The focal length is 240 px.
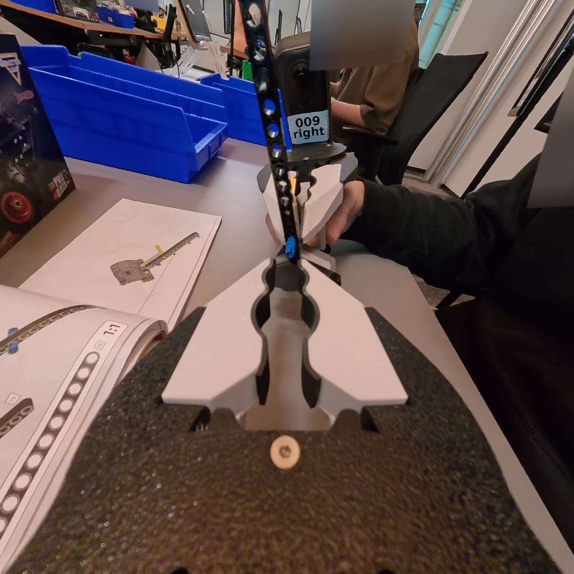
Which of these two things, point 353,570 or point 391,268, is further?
point 391,268

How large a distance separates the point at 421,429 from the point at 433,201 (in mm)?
353

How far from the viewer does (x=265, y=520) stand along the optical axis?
0.041 m

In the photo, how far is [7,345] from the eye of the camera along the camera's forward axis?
5.12 inches

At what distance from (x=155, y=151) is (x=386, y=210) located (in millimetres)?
334

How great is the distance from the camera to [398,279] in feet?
1.055

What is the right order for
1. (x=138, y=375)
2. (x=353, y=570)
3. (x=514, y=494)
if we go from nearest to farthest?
(x=353, y=570), (x=138, y=375), (x=514, y=494)

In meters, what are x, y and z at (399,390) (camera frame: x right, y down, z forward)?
(0.031, 0.029, 0.067)

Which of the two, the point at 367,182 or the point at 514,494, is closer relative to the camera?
the point at 514,494

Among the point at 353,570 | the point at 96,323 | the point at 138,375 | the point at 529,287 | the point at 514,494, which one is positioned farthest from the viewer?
the point at 529,287

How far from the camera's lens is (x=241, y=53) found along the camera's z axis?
204.6cm

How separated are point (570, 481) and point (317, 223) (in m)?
0.271

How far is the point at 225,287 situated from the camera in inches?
9.67

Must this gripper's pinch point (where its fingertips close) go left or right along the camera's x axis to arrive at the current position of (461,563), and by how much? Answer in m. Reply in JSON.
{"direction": "right", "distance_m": 0.027}

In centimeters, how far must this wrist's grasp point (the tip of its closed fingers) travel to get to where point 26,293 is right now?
17.0

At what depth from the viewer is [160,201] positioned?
330mm

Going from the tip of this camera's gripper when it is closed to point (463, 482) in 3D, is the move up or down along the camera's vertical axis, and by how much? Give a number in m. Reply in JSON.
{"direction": "down", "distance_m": 0.054}

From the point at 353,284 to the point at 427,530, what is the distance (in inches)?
10.36

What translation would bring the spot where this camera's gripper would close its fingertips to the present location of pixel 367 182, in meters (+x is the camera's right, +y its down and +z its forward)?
(0.100, -0.115, 0.147)

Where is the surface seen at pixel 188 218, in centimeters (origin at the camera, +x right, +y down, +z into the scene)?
(-12.8, -9.0, 31.5)

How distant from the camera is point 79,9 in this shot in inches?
81.38

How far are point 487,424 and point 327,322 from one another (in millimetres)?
213

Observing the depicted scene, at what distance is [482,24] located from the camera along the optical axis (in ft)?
8.698

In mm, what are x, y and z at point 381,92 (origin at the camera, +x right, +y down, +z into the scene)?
(363, -750, 927)

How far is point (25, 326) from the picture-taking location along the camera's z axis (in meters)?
0.137

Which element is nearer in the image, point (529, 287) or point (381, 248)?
point (529, 287)

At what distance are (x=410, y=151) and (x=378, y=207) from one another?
93.1cm
